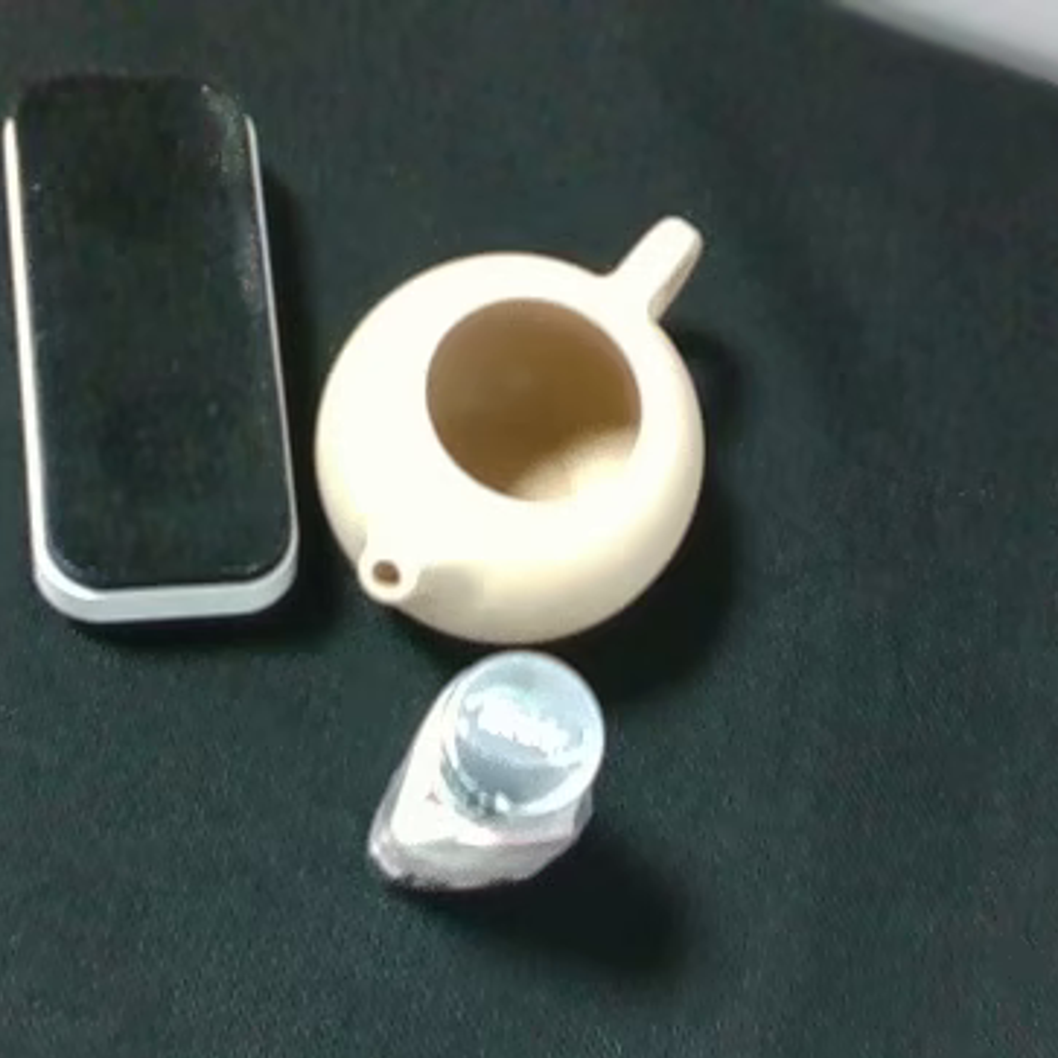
What is the Euclidean distance between the cream teapot at (517,444) and the small bottle at (496,765)?
A. 2.3in
B. 3.9in
Answer: B. 3.9in
What's the end-to-end length of the black eraser at (150,348)?
A. 5.2in
B. 9.9in
C. 2.7in
Answer: A. 5.2in
open gripper how much for the black eraser at (150,348)?
A. 2.3in
B. 3.5in
Answer: A. 2.3in
Report the depth value at the small bottle at (496,765).
A. 13.2in
B. 21.5in
Answer: A. 13.2in
